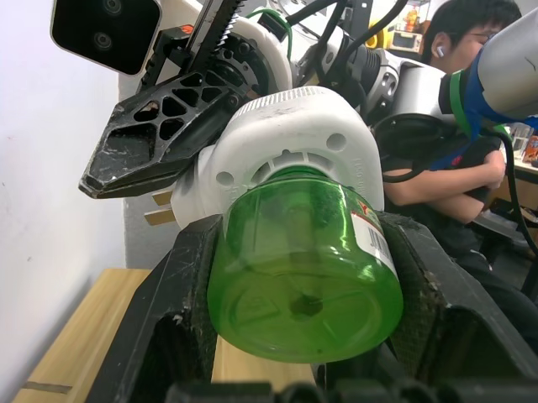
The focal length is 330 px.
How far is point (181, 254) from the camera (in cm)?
7.3
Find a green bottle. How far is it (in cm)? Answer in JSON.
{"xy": [303, 290], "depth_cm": 6.7}
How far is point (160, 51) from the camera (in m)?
0.132
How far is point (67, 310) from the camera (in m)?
0.433
